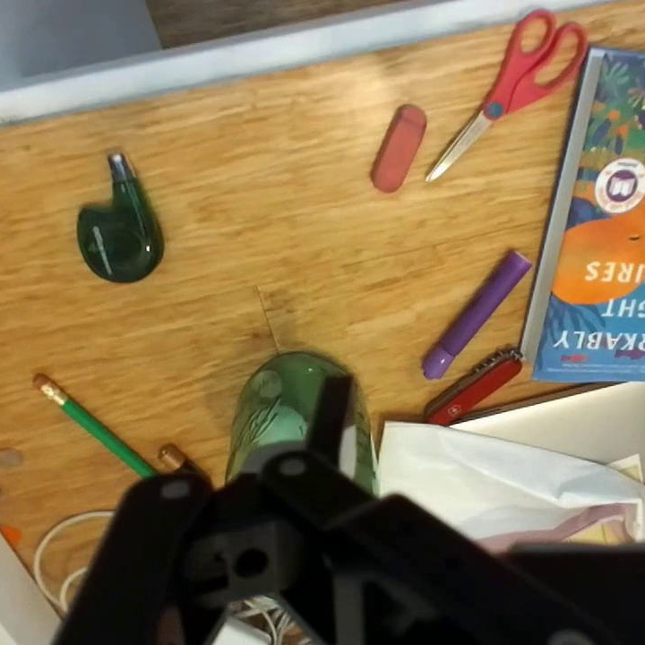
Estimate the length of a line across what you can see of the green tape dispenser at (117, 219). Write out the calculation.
Physical span: about 5.0 cm
Endpoints: (77, 238), (150, 205)
Apparent span = sqrt((150 - 77)^2 + (238 - 205)^2) = 80 px
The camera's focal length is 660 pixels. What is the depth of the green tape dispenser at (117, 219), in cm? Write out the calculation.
Depth = focal length * physical span / apparent span = 660 * 5.0 / 80 = 41.2 cm
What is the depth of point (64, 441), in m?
0.50
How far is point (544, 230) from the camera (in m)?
0.48
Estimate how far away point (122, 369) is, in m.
0.48
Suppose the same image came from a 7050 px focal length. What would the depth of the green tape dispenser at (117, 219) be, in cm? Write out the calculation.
Depth = focal length * physical span / apparent span = 7050 * 5.0 / 80 = 440.6 cm
